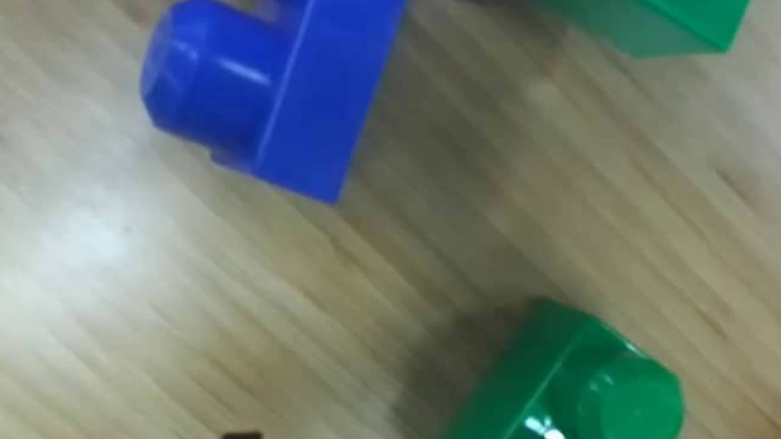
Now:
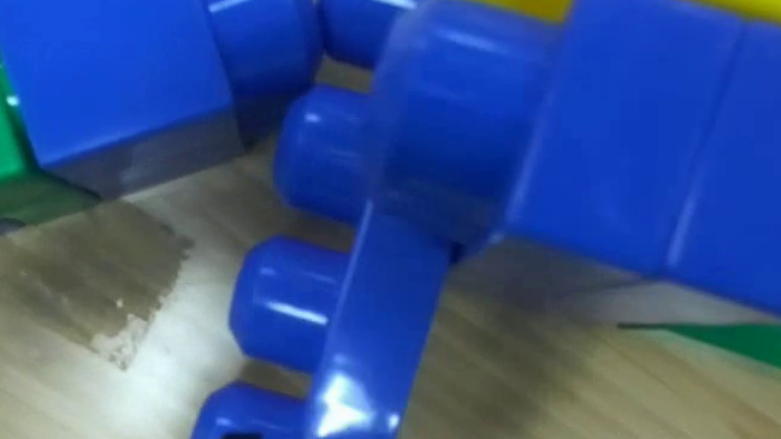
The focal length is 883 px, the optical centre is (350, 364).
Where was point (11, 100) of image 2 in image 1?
out of view
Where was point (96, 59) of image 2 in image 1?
out of view
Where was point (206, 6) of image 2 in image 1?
out of view
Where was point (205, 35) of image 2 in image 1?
out of view
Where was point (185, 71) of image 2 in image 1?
out of view
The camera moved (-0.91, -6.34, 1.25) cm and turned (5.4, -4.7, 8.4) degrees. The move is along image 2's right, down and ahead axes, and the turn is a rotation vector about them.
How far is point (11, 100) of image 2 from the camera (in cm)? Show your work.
In image 1: out of view, so can't triangulate
Estimated depth ≈ 16.3 cm
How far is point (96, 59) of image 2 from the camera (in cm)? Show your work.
In image 1: out of view, so can't triangulate
Estimated depth ≈ 16.2 cm
